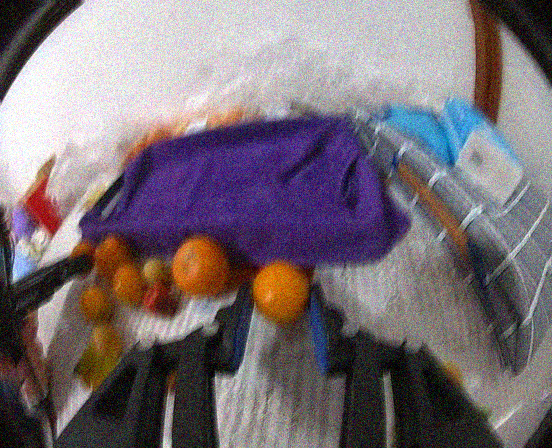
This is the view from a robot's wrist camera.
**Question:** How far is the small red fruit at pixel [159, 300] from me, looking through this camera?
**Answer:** roughly 12.7 cm

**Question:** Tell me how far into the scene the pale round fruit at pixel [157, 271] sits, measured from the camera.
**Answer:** roughly 14.1 cm

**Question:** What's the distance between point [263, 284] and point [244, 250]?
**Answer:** roughly 4.2 cm

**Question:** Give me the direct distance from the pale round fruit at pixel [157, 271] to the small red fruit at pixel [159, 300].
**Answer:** roughly 2.5 cm

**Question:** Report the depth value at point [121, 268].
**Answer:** roughly 13.6 cm

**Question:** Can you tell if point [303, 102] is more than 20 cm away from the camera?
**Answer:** yes

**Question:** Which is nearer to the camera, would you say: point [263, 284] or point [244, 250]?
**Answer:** point [263, 284]

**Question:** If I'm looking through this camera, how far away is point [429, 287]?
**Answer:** roughly 11.9 cm

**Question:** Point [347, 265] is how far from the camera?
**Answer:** roughly 14.4 cm

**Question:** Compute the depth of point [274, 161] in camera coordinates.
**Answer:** roughly 23.6 cm

